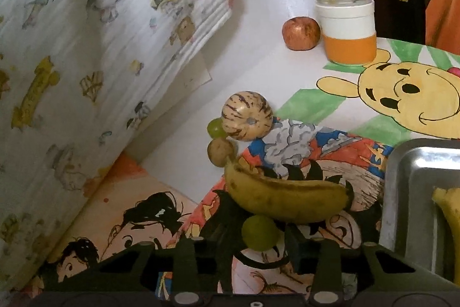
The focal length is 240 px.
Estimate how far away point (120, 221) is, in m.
0.221
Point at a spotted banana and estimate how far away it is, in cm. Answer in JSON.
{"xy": [286, 198], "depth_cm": 15.5}
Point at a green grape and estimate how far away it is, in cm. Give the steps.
Pixel: (260, 234)
Opposite edges: (249, 217), (270, 249)
Size in pixels = √((270 - 249)² + (249 - 217)²) = 38 px
Real size ≈ 2.7 cm
Depth = focal length × real size / size in pixels = 240 × 2.7 / 38 = 17.1 cm
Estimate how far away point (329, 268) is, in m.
0.069
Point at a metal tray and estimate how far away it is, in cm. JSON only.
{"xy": [444, 157], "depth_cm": 14.8}
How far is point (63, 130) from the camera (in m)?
0.172
